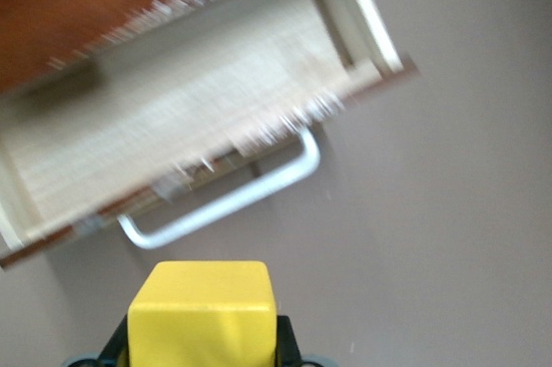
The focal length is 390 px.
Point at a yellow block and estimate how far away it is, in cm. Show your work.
Pixel: (203, 316)
Edge pixels: (129, 347), (275, 347)
Span in pixels = 275 - 129 = 146 px
Real span ≈ 4.9 cm
Distance = focal length × real span / span in pixels = 390 × 4.9 / 146 = 13.1 cm
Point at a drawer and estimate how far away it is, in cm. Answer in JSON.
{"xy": [171, 109], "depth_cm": 33.2}
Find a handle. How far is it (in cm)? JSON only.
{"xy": [302, 167], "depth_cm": 30.7}
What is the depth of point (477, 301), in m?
0.471
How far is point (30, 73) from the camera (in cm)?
24.0
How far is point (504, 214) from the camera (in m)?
0.471
